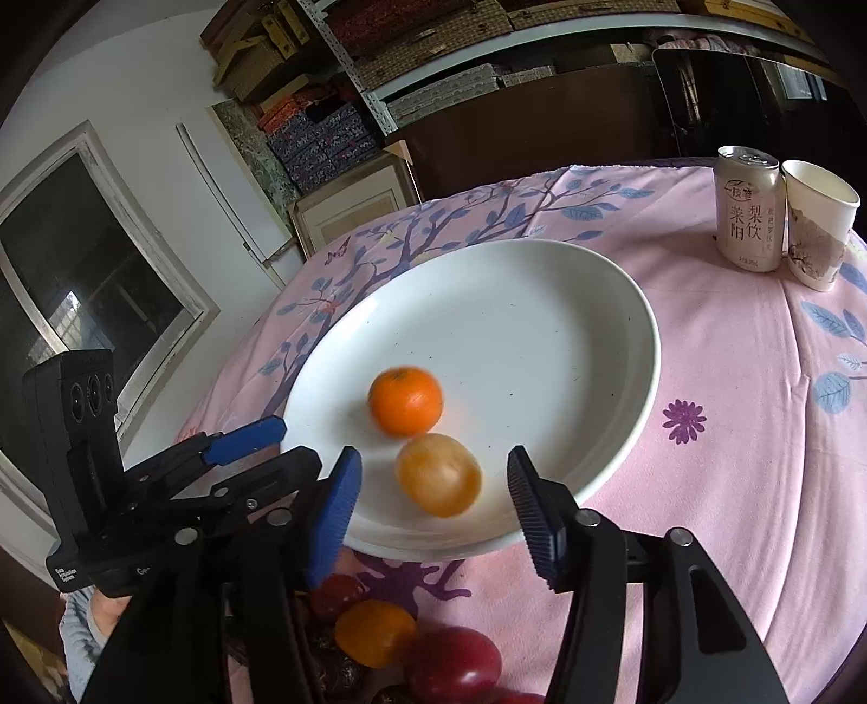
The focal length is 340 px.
Q1. Determine whether the yellowish fruit at 438,470 is wider than 0.9 inches. True or false?
A1. true

Q2. What depth would a depth sensor at the camera report for the yellowish fruit at 438,470? Round it. Tell me briefly.
A2. Relative to the camera, the yellowish fruit at 438,470 sits at a depth of 6 inches.

